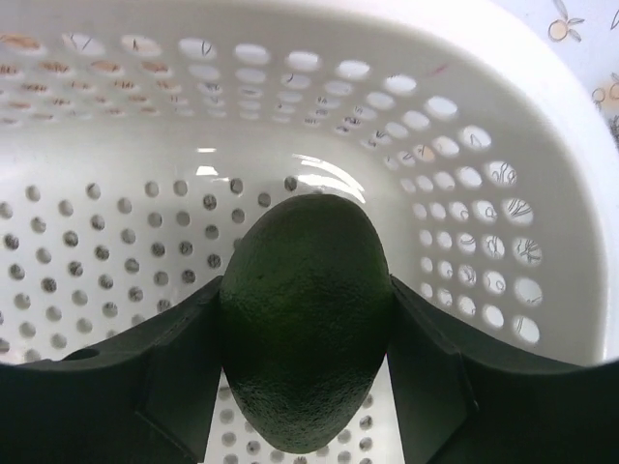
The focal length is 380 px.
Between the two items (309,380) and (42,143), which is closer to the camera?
(309,380)

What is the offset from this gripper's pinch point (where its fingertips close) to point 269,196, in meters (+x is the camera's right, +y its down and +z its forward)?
(-0.015, -0.035, 0.003)

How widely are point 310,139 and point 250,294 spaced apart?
0.222ft

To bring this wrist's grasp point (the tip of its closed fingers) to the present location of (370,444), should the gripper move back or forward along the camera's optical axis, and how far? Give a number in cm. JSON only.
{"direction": "forward", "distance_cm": 3.2}

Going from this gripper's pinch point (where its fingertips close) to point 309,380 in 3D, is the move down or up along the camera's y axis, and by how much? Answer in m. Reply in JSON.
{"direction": "down", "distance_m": 0.020}

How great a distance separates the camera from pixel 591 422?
43mm

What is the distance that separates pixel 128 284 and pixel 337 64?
0.117m

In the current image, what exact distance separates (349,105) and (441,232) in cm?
5.9

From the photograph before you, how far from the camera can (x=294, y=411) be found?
10.7 cm

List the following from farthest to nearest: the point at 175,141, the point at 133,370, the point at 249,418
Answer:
the point at 175,141
the point at 249,418
the point at 133,370

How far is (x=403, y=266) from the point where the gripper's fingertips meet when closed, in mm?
44

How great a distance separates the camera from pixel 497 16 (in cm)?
7.0

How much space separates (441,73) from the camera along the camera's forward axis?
7.8cm

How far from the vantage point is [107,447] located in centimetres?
6.3

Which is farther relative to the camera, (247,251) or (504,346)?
(247,251)

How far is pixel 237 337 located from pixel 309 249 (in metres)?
0.033

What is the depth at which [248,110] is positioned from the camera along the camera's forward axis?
123 mm

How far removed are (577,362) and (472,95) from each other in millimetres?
72

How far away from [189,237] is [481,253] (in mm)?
106

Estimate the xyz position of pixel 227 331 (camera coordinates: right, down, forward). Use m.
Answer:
(-0.024, 0.028, 0.113)

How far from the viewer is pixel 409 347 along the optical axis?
10.7cm

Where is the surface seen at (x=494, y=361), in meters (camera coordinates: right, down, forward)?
(0.034, 0.023, 0.069)

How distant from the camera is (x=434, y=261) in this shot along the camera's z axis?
0.147m

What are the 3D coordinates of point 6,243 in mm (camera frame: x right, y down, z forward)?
(-114, 3, 141)

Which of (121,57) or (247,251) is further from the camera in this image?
(247,251)

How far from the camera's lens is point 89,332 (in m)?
0.152

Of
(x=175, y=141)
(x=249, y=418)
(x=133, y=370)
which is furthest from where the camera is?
(x=175, y=141)
